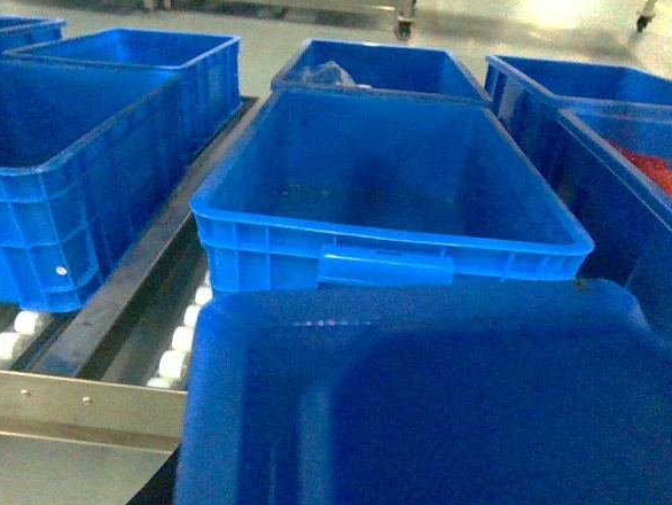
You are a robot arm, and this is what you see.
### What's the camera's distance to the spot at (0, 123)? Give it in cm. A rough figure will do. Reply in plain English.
The spot at (0, 123) is at a depth of 76 centimetres.

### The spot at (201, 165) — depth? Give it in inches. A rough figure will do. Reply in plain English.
From the lens, the spot at (201, 165) is about 33 inches away.

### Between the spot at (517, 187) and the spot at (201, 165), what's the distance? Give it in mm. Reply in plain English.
The distance of the spot at (517, 187) from the spot at (201, 165) is about 550 millimetres.

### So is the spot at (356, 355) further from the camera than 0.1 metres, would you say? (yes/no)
Yes

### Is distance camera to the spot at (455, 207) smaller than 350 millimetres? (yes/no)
No

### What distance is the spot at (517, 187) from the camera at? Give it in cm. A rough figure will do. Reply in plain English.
From the lens, the spot at (517, 187) is about 51 centimetres away.

